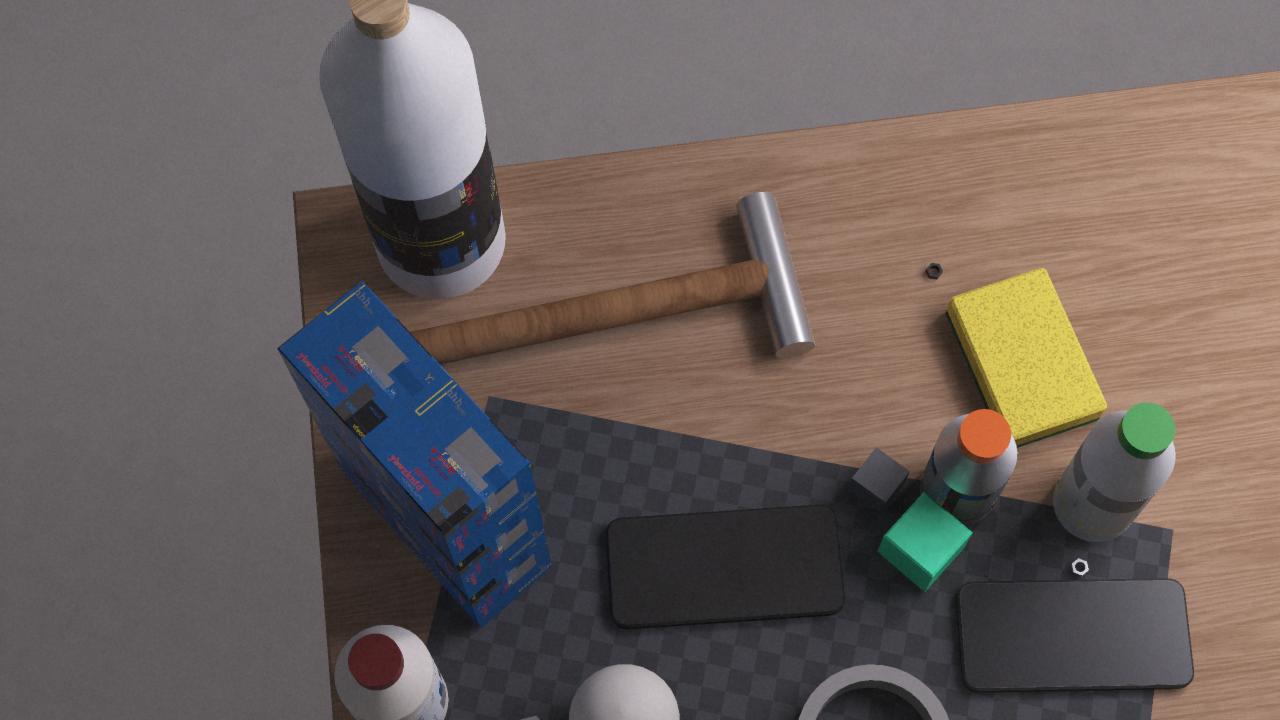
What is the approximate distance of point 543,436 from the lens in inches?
50.26

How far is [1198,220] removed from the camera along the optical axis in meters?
1.326

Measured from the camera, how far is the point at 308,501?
2.237 m

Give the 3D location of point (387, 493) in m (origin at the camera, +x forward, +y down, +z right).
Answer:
(1.119, 0.076, -0.144)

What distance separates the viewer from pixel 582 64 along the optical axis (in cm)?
243.1

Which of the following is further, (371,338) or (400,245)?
(400,245)

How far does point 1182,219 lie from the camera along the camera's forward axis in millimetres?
1326

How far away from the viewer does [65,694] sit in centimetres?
216.3

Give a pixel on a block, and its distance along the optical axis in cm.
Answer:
(924, 541), 120.9 cm

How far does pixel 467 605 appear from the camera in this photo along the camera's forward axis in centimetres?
119.6

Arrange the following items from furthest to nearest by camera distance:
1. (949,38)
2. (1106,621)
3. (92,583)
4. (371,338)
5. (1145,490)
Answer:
(949,38) → (92,583) → (1106,621) → (1145,490) → (371,338)

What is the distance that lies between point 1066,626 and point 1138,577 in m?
0.060

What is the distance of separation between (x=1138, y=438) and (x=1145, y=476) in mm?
36

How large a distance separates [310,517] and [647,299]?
1.045 meters

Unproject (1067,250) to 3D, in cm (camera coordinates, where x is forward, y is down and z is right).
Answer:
(131.9, -7.4, 28.8)

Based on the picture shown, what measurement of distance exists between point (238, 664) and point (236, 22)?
816mm

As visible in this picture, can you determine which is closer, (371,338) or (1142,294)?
(371,338)

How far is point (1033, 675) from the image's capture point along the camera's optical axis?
121.0 cm

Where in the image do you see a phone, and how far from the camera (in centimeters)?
(1074, 635), 121.8 centimeters
